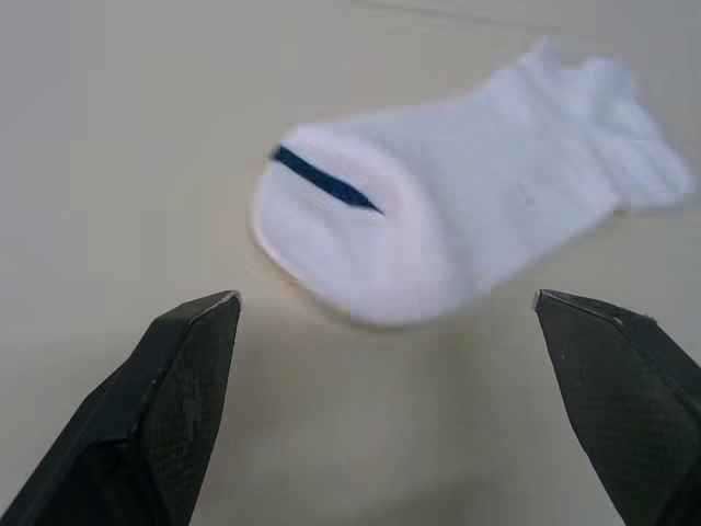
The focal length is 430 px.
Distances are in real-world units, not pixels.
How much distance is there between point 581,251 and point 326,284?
0.103m

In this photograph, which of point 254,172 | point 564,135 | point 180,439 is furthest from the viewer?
point 564,135

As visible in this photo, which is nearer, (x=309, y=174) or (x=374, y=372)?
(x=374, y=372)

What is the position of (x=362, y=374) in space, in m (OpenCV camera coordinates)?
(0.003, 0.030, 0.115)

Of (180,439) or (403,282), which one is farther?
(403,282)

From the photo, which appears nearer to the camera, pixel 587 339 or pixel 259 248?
pixel 587 339

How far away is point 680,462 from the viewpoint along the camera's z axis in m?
0.060

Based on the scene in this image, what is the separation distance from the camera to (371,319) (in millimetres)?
124

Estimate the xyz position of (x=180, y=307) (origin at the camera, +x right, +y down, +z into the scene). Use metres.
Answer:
(-0.033, 0.009, 0.083)

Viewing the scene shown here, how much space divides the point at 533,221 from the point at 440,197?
1.52 inches

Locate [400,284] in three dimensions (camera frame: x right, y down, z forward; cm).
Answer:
(1.5, 0.7, 13.1)

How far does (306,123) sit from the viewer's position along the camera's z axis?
16.7 centimetres

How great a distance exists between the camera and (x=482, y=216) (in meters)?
0.158

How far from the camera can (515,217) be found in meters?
0.162

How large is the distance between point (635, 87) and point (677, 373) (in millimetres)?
258

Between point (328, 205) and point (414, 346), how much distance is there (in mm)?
55

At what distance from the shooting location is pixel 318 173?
15.1cm

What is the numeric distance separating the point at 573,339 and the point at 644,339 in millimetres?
16

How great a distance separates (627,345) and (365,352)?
0.214ft

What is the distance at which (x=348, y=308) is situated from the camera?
0.124 m

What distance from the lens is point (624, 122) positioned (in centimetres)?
21.2

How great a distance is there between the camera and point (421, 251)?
0.462 ft

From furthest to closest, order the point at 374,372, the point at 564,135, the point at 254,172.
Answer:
the point at 564,135 → the point at 254,172 → the point at 374,372
